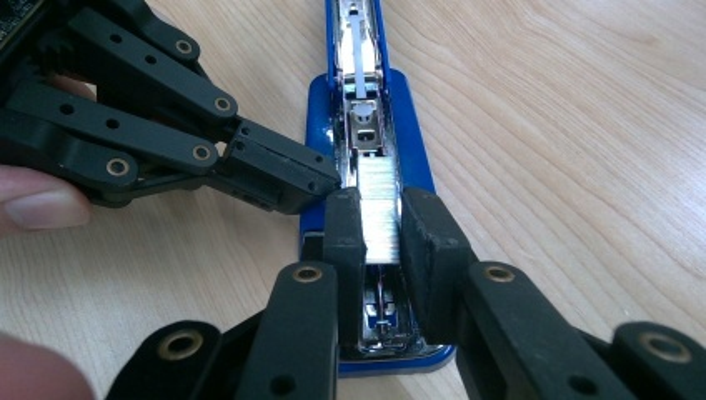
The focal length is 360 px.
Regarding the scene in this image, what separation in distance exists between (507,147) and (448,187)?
35 mm

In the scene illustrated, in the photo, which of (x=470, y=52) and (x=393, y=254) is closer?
(x=393, y=254)

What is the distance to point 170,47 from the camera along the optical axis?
0.117 meters

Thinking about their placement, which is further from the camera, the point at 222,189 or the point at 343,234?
the point at 222,189

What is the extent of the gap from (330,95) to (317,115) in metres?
0.012

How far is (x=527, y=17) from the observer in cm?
20.0

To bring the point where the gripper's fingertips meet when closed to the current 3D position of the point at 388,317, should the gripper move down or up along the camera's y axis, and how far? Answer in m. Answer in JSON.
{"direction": "down", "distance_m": 0.025}

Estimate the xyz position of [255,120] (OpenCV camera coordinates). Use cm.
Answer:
(-4.8, -4.0, 17.9)

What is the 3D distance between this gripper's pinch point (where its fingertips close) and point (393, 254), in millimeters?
19

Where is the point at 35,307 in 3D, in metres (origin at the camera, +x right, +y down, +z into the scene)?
(-0.128, 0.043, 0.145)

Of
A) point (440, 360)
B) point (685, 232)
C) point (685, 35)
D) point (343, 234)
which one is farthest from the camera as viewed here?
point (685, 35)

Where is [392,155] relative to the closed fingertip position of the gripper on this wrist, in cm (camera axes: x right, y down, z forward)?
(0.5, -2.3, 0.9)

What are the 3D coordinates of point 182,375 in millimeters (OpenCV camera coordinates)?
(-24, 25, 52)

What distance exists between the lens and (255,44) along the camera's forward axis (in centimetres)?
20.2

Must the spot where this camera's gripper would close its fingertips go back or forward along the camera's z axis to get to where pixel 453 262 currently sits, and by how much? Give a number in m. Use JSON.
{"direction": "back", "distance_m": 0.040}

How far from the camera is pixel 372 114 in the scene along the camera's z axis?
0.441 ft

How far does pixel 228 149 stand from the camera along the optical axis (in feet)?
0.384

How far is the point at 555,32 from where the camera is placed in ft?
0.637

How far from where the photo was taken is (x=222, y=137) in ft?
0.412

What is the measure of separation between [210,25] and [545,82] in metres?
0.187

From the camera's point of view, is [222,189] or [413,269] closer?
[413,269]

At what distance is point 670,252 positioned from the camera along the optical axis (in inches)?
5.53

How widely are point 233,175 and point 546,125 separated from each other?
14.2 cm

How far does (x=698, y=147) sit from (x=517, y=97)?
0.262 feet

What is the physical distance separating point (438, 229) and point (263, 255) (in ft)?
0.303

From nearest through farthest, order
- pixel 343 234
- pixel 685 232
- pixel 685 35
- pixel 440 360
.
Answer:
pixel 343 234 < pixel 440 360 < pixel 685 232 < pixel 685 35

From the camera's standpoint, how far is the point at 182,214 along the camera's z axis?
0.160 metres
